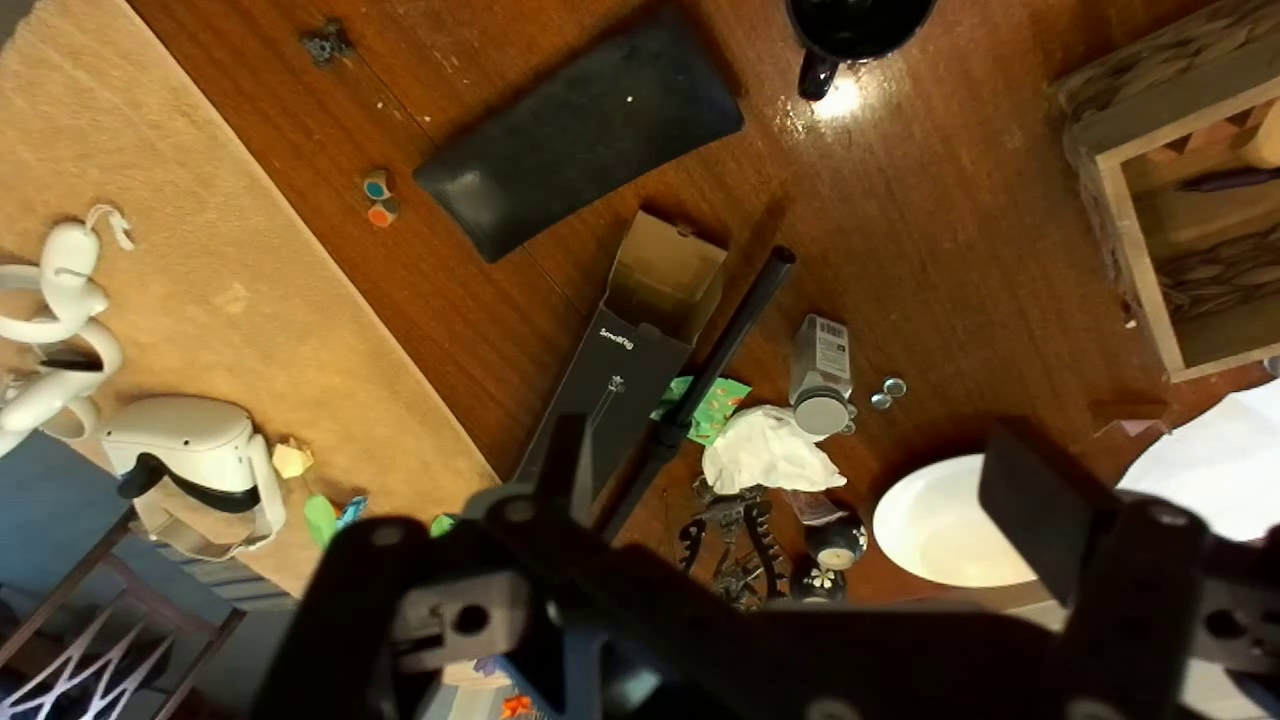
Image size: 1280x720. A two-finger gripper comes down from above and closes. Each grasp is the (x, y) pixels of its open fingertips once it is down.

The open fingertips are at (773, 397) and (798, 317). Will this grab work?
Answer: No

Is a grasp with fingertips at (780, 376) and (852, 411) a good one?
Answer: Yes

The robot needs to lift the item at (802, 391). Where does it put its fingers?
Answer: [[780, 391], [862, 390]]

